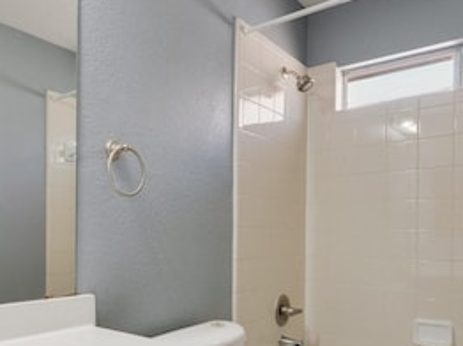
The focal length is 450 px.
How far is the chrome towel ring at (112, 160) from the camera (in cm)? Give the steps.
Edges: (126, 143), (126, 197)
Real span ≈ 17.5 cm
Span in pixels = 197 - 143 = 54 px
Depth = focal length * real span / span in pixels = 450 * 17.5 / 54 = 145.8 cm
